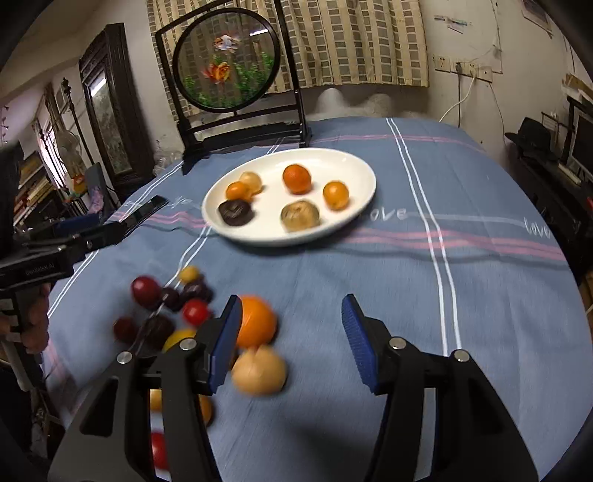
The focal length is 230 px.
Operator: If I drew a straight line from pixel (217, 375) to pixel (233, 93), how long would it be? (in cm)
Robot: 60cm
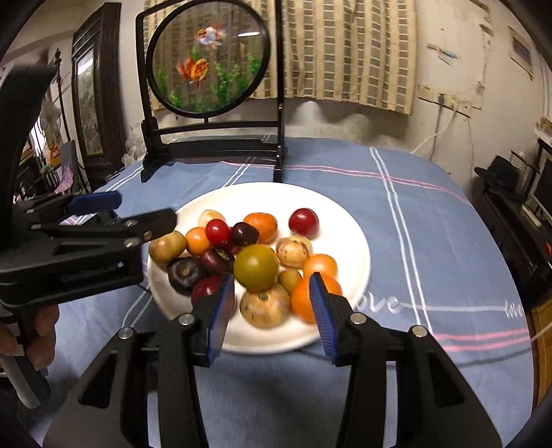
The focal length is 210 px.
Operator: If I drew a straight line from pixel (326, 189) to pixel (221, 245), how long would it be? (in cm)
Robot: 22cm
